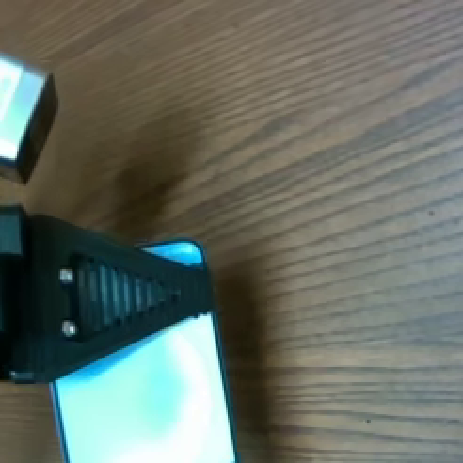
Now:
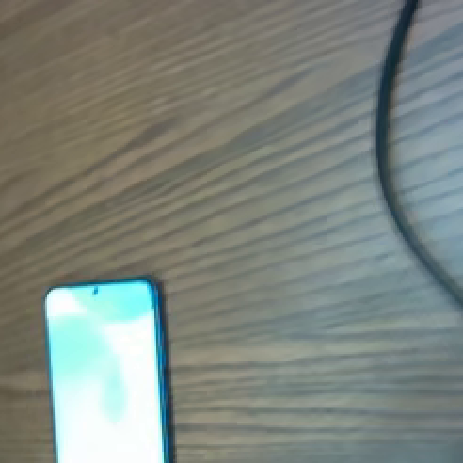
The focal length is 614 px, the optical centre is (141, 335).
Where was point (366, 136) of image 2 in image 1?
out of view
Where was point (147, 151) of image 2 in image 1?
[267, 146]
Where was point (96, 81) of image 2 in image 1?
[216, 75]
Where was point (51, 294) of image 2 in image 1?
hidden
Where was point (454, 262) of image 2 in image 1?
out of view
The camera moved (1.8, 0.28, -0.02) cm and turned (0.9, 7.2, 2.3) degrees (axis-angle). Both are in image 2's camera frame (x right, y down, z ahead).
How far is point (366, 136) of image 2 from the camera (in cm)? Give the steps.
Match in image 1: out of view, so can't triangulate
Depth by eye ≈ 26.8 cm
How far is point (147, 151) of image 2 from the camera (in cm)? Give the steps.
Match in image 1: (267, 146)
Lens distortion: small
With the camera's turn undone = (267, 146) rotated by (-0.9, -7.2, -2.3) degrees = (181, 156)
Disparity in x = 181 − 147 = 34 px
Pixels from centre = 181 − 141 = 40 px
Depth = (focal length × move right − pixels from centre × move ahead) / disparity = (614 × 1.8 − 40 × (-0.02)) / 34 = (1105.2 − (-0.8)) / 34 = 1106 / 34 = 32.5 cm
